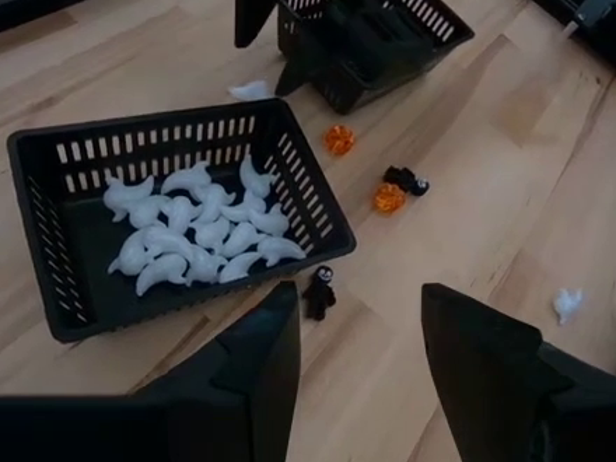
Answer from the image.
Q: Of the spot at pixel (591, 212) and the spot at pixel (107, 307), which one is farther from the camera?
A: spot at pixel (591, 212)
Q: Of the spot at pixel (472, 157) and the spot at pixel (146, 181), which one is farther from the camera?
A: spot at pixel (472, 157)
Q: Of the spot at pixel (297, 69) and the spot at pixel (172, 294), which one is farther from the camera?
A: spot at pixel (297, 69)
